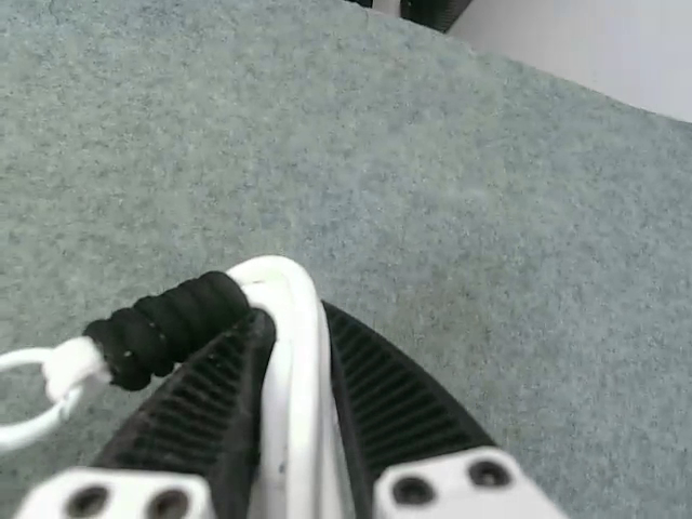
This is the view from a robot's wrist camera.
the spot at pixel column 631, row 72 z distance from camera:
26.3 inches
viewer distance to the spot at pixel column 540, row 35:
34.1 inches
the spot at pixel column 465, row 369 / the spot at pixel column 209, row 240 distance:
7.2 inches
